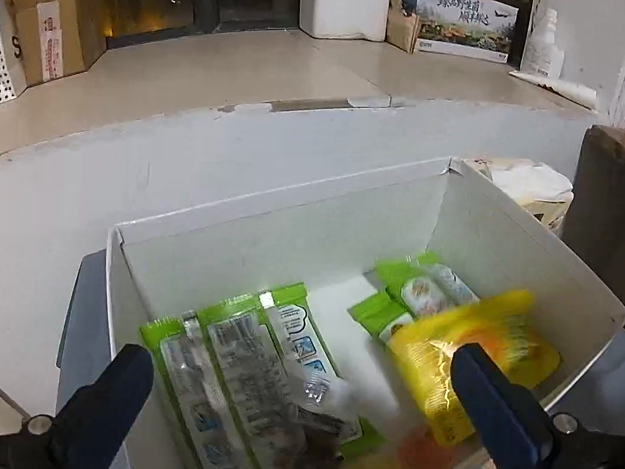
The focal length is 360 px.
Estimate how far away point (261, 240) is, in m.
0.267
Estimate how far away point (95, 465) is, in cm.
6.1
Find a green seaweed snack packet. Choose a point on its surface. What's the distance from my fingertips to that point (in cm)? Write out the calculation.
Where the fingertips would meet: at (304, 336), depth ≈ 13.1 cm
Green seaweed snack packet: at (378, 313), depth ≈ 30.0 cm
Forward = object depth - fingertip depth = 30.0 - 13.1 = 16.9 cm
Right of the fingertips ≈ 6.2 cm
Down from the fingertips ≈ 2.6 cm
Total distance = sqrt(forward^2 + right^2 + down^2) = sqrt(16.9^2 + 6.2^2 + 2.6^2) = 18.2 cm
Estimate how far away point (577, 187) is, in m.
0.612
